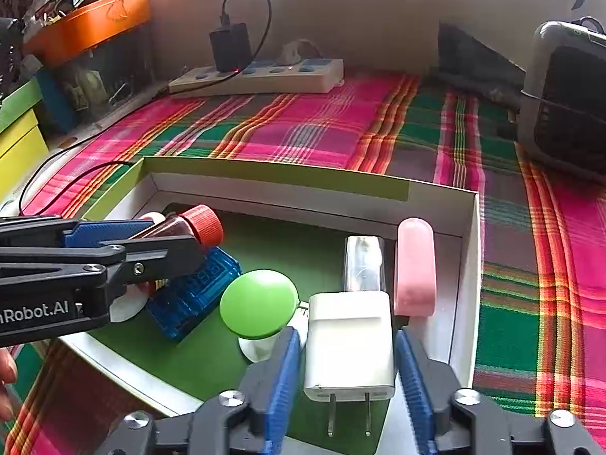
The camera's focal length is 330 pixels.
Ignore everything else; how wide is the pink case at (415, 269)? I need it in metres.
0.019 m
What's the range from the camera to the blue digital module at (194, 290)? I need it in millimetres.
154 mm
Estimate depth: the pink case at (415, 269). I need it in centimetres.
14.4 cm
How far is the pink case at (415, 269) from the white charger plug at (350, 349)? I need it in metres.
0.051 m
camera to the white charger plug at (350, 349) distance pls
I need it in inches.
4.4 in
